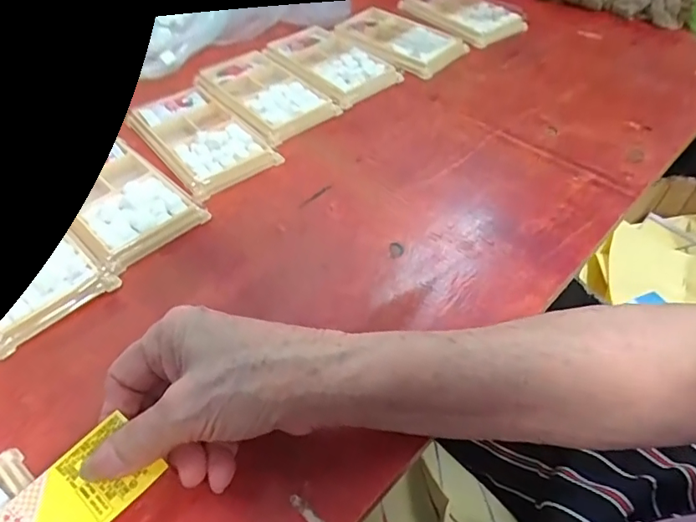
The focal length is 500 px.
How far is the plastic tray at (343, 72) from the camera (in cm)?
50.0
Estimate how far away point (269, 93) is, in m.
0.463
